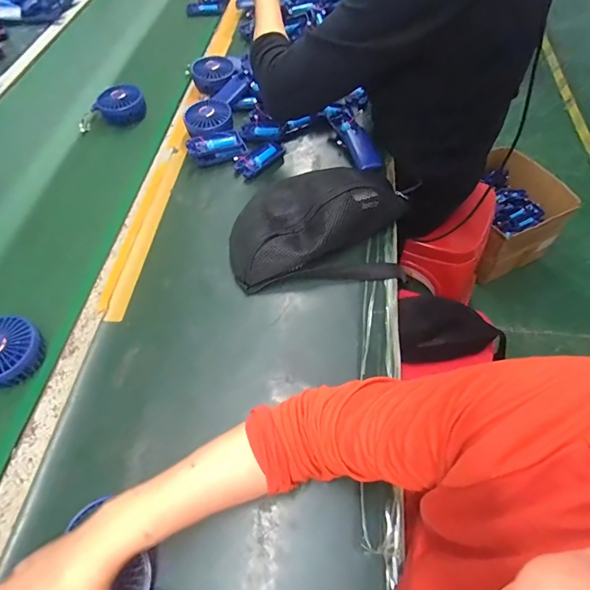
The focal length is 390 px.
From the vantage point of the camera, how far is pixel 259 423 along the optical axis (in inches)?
15.36

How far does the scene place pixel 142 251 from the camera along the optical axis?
1.921 ft

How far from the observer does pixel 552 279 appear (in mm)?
1392

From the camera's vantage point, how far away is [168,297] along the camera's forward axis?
54.7 centimetres

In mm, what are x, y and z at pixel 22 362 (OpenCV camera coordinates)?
(-336, 83, 483)

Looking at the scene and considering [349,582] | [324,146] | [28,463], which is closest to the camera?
[349,582]

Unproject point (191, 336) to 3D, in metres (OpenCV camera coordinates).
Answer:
(-0.141, 0.056, 0.532)

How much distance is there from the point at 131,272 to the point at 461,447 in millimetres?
486

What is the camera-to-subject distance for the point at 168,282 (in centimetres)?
55.8

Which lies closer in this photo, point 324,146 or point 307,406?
point 307,406

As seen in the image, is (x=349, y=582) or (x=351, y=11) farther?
(x=351, y=11)

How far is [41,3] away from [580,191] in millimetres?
1937

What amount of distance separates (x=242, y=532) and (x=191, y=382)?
7.26 inches

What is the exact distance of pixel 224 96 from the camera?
0.74 m

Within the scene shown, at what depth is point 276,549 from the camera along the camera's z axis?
1.324ft

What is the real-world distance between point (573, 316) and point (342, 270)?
49.44 inches

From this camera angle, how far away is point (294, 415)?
392 millimetres

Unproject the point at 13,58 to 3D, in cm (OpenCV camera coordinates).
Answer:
(-62.8, -52.9, 87.6)

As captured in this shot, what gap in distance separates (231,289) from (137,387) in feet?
0.58

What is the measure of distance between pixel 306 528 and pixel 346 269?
33.3cm

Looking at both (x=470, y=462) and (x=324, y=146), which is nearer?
(x=470, y=462)

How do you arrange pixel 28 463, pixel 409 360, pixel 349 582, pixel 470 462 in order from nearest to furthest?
pixel 470 462, pixel 349 582, pixel 28 463, pixel 409 360

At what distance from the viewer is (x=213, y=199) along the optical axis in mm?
641
